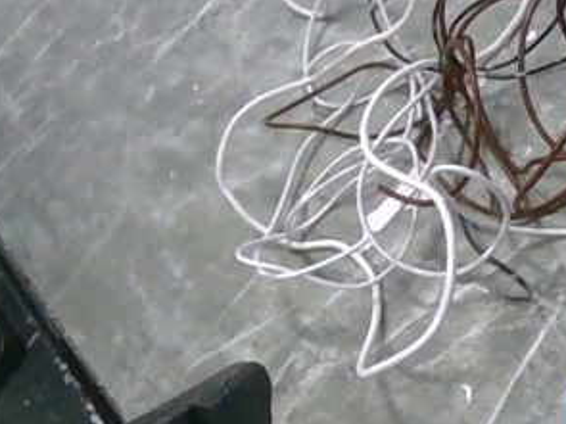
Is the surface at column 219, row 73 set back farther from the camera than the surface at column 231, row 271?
yes
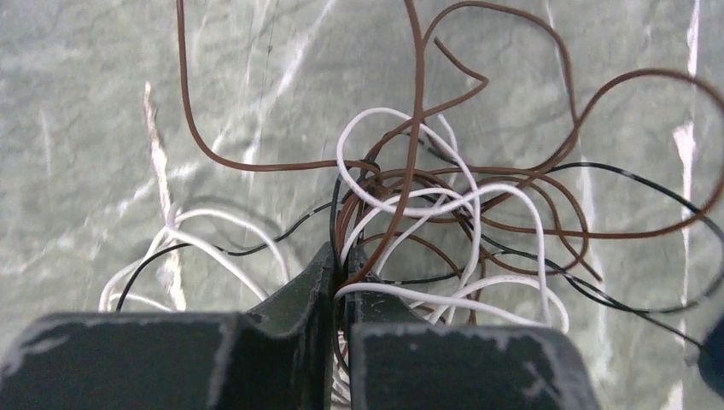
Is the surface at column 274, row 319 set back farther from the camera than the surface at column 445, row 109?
no
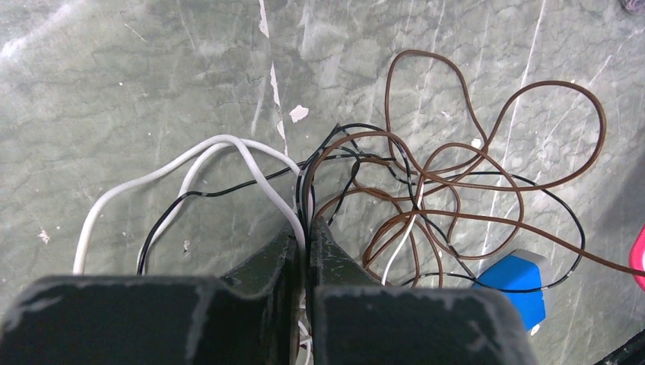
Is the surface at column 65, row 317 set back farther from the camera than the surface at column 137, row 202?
no
